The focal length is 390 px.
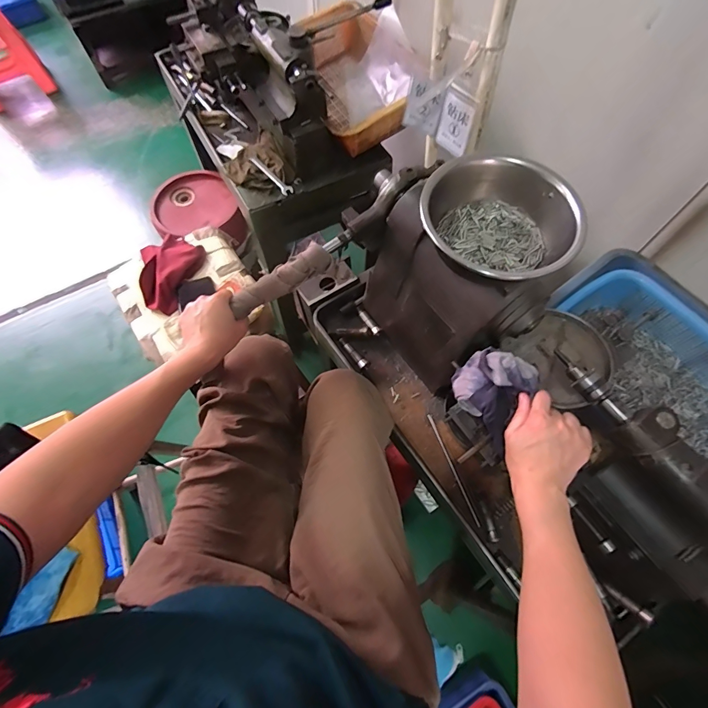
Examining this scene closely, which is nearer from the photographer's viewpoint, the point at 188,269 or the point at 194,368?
the point at 194,368

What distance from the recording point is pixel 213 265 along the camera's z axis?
0.835 m

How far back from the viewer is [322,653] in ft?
1.126

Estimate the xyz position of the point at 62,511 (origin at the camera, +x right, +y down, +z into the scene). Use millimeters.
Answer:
(-234, 126, 313)

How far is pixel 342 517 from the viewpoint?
1.515 ft

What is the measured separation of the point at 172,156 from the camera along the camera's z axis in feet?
6.613

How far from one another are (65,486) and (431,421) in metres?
0.535

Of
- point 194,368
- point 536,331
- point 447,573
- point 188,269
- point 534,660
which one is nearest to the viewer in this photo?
point 534,660

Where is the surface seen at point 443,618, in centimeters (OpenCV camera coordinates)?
(25.8, 75.9, 112.2)

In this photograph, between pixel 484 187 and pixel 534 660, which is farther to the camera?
pixel 484 187

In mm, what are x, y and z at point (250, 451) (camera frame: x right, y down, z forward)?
(-137, 130, 518)

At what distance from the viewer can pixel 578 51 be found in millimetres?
682

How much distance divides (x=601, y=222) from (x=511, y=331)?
0.525m

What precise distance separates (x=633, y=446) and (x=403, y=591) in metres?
0.302

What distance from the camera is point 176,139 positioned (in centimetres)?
201.8

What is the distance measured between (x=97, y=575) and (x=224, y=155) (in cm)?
94.7

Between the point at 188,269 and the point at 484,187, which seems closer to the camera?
the point at 484,187

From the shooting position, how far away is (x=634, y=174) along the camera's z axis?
73.8 cm

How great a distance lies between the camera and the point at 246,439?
1.704 feet

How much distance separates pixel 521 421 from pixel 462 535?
3.057ft

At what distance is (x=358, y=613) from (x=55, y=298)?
1.863m

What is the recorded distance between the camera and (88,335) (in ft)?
4.997

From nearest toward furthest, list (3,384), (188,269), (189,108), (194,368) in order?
(194,368), (188,269), (189,108), (3,384)
